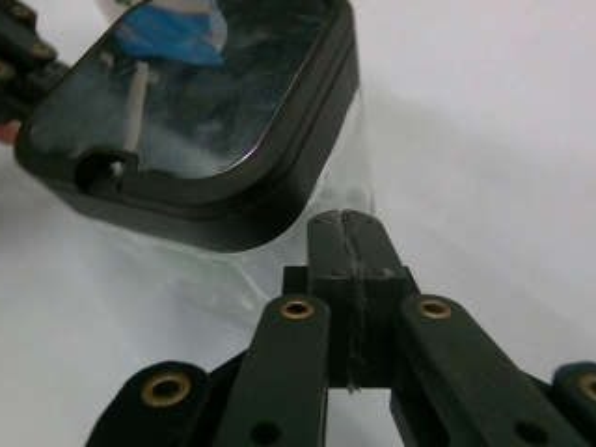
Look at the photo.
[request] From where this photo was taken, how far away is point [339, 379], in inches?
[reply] 3.1
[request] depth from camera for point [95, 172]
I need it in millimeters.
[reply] 100
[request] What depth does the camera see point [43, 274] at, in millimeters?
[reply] 190
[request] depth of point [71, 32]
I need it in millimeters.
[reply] 324
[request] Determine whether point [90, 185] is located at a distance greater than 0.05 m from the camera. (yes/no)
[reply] Yes
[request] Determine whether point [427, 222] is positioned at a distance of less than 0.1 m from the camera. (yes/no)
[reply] No
